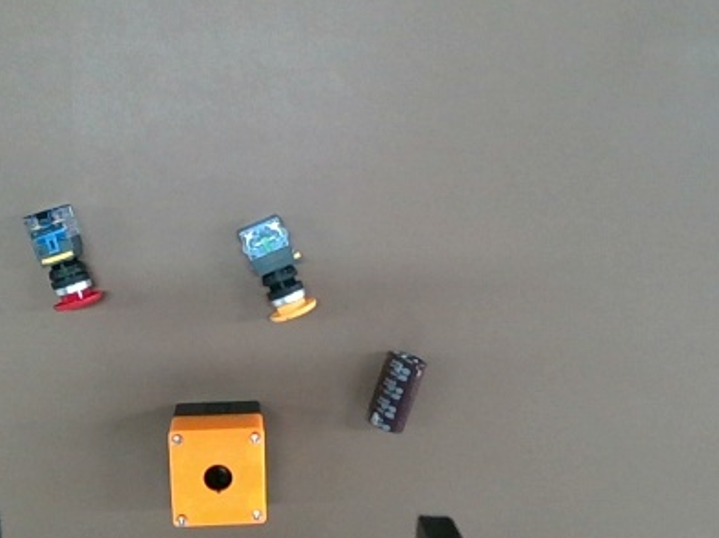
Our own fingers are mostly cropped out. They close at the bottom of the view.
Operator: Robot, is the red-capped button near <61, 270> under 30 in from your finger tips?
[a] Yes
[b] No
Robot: a
